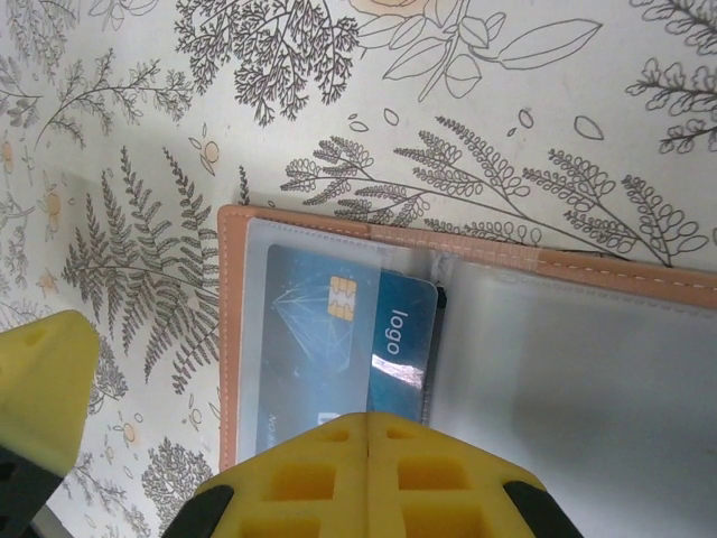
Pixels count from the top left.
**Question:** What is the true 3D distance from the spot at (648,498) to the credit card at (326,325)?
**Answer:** 85 millimeters

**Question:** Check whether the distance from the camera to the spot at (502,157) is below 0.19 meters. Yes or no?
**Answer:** yes

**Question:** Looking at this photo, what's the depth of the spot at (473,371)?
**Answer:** 111 millimeters.

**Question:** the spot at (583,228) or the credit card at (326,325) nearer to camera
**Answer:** Going with the spot at (583,228).

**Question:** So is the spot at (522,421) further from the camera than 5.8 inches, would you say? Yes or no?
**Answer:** no

